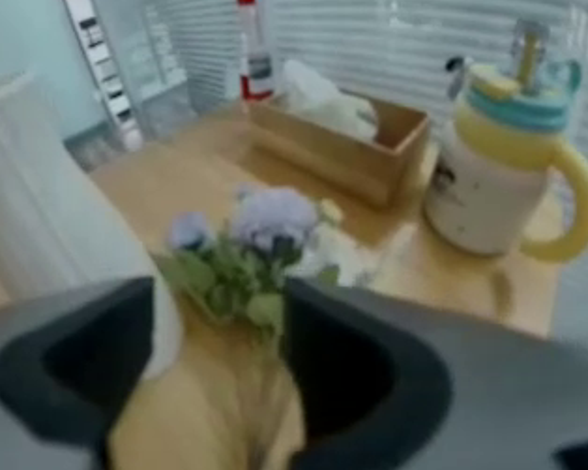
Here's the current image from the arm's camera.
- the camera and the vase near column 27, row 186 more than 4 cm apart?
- Yep
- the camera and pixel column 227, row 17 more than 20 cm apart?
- Yep
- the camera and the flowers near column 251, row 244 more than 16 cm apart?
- Yep
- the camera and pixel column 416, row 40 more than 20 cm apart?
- Yep
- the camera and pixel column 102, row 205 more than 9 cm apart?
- Yep
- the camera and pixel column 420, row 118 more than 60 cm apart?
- Nope
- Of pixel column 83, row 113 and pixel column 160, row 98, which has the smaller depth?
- Pixel column 160, row 98
